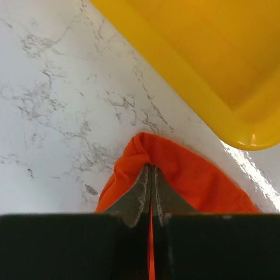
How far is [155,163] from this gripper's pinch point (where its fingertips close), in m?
0.01

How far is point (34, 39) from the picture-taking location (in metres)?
0.18

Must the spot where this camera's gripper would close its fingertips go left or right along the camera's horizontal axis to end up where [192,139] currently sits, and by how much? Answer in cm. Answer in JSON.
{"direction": "right", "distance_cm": 2.9}

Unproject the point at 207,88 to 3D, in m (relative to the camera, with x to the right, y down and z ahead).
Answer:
(0.029, -0.022, 0.097)

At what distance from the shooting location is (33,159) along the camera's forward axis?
0.19 meters

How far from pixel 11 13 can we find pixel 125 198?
0.18 meters

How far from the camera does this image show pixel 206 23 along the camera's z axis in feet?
0.49

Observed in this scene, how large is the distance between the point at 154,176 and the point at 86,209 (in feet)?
0.29

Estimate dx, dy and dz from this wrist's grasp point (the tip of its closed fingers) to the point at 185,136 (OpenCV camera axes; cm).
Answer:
(2.5, -2.3, 1.3)

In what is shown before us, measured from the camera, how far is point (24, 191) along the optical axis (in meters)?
0.20

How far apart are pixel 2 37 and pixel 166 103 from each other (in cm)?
14.4

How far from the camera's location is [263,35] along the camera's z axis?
0.14m

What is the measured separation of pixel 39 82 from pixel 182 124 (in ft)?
0.39

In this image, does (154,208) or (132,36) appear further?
(132,36)

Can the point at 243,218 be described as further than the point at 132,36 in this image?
No

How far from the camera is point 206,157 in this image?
159 mm

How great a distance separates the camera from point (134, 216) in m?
0.07

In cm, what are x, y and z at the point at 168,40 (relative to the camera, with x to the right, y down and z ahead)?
(2.0, -6.8, 15.6)

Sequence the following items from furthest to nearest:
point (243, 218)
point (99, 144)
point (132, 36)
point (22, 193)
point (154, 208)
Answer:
point (22, 193)
point (99, 144)
point (132, 36)
point (154, 208)
point (243, 218)

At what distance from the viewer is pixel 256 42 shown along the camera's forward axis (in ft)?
0.47

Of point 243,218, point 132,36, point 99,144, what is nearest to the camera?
point 243,218

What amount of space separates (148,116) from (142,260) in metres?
0.12

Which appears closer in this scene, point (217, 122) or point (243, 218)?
point (243, 218)

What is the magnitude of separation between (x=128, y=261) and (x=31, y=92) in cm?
17.3

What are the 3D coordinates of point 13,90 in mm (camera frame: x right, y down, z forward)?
(-103, -40, 191)

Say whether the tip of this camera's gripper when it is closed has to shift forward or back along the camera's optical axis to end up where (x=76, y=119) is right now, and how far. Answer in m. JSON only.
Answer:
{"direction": "forward", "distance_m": 0.032}

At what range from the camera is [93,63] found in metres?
0.17
